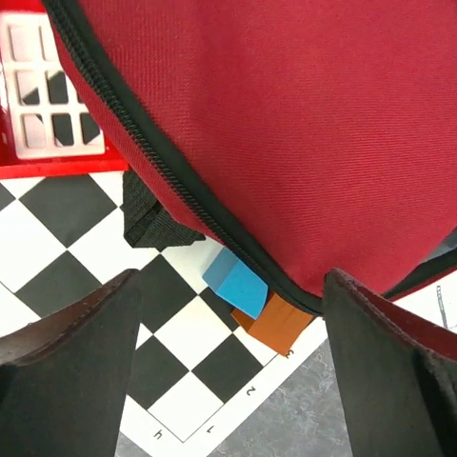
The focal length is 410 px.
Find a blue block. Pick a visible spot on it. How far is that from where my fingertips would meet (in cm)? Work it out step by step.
Where the fingertips would meet: at (232, 276), depth ~ 15.0 cm
Blue block: at (235, 282), depth ~ 23.9 cm
Ahead = object depth - fingertip depth = 23.9 - 15.0 = 8.9 cm
Right of the fingertips ~ 0.1 cm
Down from the fingertips ~ 1.4 cm
Total distance = sqrt(ahead**2 + right**2 + down**2) = sqrt(8.9**2 + 0.1**2 + 1.4**2) = 9.0 cm
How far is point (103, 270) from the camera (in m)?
0.240
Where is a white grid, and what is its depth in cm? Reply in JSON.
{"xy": [40, 95], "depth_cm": 21.2}
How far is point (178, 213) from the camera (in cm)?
17.5
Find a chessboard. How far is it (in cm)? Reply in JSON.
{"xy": [26, 243], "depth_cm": 22.4}
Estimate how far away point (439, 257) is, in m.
0.264
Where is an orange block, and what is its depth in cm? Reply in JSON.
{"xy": [281, 323], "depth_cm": 25.0}
